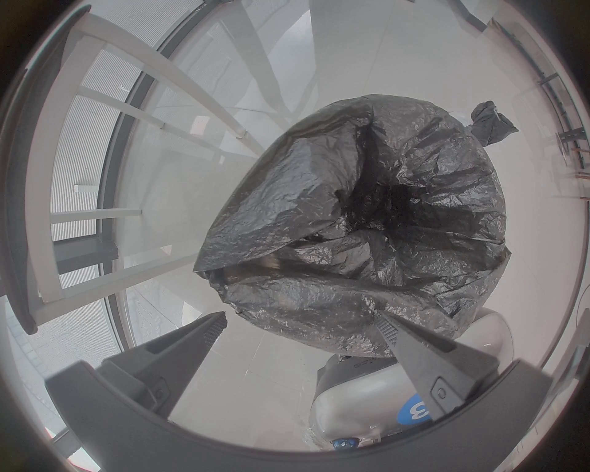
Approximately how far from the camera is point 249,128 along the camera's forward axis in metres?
0.348

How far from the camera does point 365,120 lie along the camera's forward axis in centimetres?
9.4

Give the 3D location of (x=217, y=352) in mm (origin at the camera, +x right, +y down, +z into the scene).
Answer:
(-285, 429, 474)

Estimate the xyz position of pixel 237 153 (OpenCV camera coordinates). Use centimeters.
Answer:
(-14.4, -21.0, 36.1)

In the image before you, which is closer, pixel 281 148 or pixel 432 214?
pixel 281 148

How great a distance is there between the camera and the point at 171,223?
42.6cm

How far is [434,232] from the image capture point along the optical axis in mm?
151

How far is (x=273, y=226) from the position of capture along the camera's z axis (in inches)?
3.50

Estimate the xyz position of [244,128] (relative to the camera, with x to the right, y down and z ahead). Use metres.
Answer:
(-0.123, -0.268, 0.338)

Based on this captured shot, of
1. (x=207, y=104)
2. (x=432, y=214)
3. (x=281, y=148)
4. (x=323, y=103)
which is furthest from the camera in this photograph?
(x=323, y=103)

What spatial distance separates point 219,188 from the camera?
0.381m

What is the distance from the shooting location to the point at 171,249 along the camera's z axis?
43.9 cm

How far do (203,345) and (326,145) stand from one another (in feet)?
0.445

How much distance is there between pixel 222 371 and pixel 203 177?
725 millimetres

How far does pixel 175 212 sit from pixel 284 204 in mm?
492

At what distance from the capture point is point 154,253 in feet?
1.507

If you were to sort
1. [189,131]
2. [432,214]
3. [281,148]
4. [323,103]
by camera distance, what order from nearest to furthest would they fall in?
[281,148]
[432,214]
[323,103]
[189,131]

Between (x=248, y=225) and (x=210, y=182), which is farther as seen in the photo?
(x=210, y=182)

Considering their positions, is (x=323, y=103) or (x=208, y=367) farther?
(x=208, y=367)

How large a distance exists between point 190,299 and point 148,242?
0.874ft

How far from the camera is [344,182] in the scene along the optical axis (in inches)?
3.67

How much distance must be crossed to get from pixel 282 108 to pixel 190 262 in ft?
1.445

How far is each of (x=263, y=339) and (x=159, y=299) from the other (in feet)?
1.490
